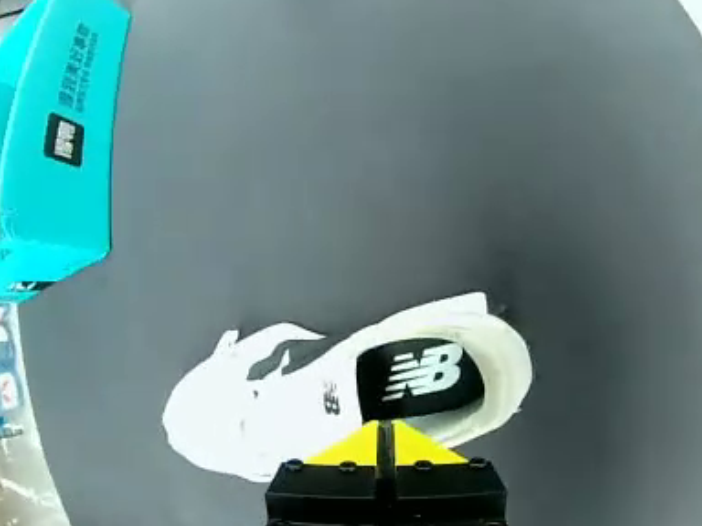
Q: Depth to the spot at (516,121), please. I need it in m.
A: 0.28 m
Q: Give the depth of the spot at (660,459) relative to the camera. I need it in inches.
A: 8 in
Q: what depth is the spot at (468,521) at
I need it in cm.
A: 7 cm
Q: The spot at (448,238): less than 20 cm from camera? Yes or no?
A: no
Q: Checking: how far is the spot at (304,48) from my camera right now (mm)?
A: 339 mm
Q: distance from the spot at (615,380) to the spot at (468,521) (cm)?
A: 25 cm
